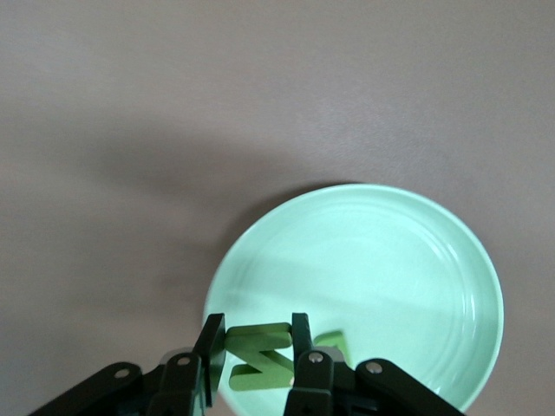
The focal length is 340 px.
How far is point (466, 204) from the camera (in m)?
0.234
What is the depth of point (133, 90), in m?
0.219
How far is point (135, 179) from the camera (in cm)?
22.9
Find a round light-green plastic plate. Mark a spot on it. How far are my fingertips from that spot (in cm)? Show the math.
Where the fingertips would meet: at (257, 331), depth ≈ 16.4 cm
Round light-green plastic plate: at (384, 269), depth ≈ 23.7 cm
Forward = object depth - fingertip depth = 23.7 - 16.4 = 7.3 cm
Right of the fingertips ≈ 8.5 cm
Down from the fingertips ≈ -1.8 cm
Distance = √(forward² + right² + down²) = √(7.3² + 8.5² + (-1.8)²) = 11.3 cm
